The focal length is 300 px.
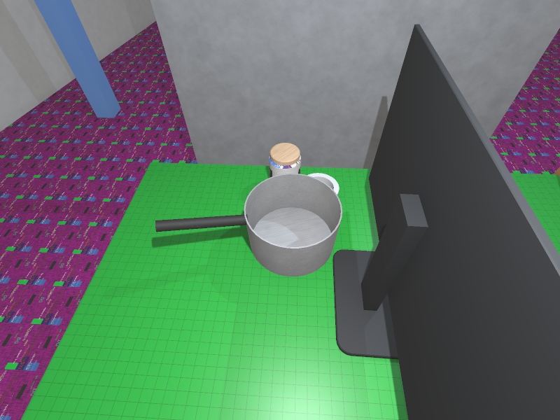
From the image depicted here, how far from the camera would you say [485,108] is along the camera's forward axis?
106.5 centimetres

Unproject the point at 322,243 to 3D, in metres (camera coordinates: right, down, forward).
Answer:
(0.080, 0.062, 0.563)

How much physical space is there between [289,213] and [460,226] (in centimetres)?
47.0

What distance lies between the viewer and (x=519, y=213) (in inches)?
8.80

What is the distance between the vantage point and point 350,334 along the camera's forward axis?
55.1cm

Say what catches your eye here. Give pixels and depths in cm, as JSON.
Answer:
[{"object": "monitor", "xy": [451, 264], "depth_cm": 31.5}, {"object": "pot", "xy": [282, 222], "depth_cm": 72.7}]

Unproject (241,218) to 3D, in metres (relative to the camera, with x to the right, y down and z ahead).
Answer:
(-0.076, 0.017, 0.595)

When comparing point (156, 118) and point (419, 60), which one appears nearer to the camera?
point (419, 60)

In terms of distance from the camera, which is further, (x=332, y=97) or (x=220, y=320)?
(x=332, y=97)

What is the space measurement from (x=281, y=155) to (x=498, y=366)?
573 mm

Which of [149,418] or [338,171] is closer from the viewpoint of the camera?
[149,418]

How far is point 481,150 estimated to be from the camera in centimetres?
27.4

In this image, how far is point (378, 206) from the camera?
2.008ft

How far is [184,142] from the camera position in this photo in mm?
1925

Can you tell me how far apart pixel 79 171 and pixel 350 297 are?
1798 millimetres

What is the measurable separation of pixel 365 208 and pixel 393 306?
1.031 feet

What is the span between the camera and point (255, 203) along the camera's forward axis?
679 mm

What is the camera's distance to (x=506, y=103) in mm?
1048
